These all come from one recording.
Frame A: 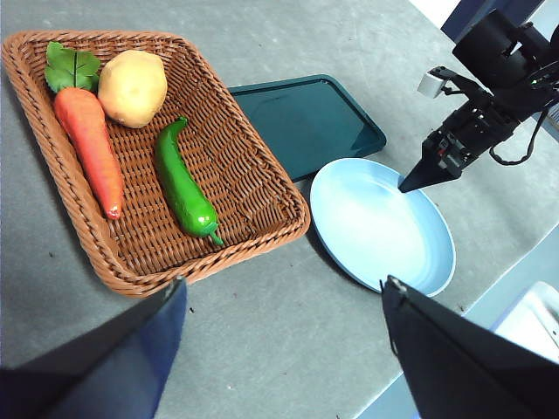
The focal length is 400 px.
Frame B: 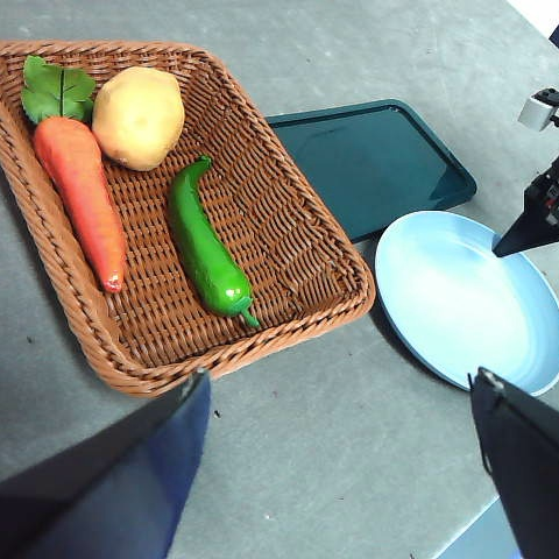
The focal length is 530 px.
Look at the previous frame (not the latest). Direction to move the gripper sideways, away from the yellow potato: right.
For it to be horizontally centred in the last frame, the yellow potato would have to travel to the right.
